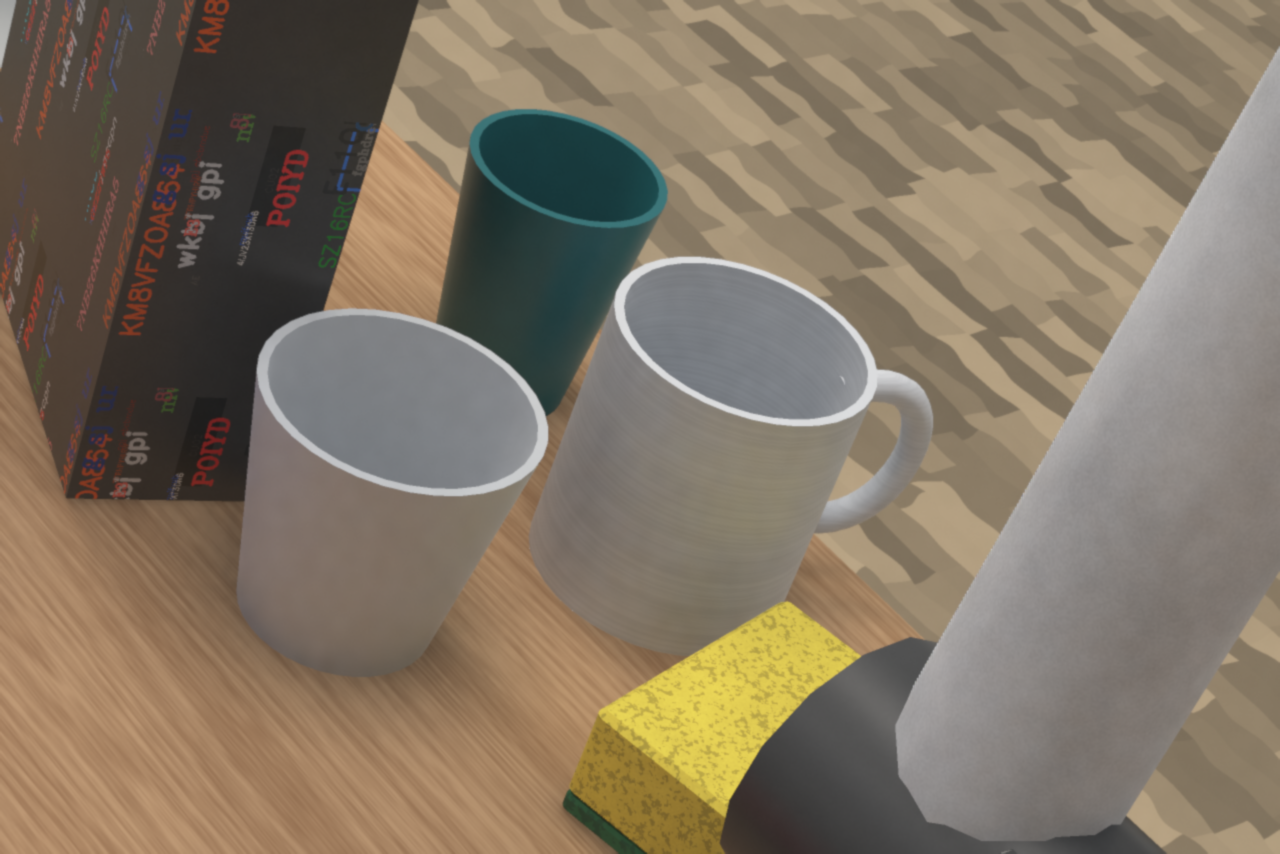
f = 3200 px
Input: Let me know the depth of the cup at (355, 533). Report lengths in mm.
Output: 876
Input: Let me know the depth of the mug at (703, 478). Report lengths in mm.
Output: 933
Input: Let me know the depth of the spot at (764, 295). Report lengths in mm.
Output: 990
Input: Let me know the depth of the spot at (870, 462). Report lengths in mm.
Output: 2838
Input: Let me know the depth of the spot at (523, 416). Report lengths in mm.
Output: 916
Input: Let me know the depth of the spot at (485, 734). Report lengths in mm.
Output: 916
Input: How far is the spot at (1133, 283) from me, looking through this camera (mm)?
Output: 3247
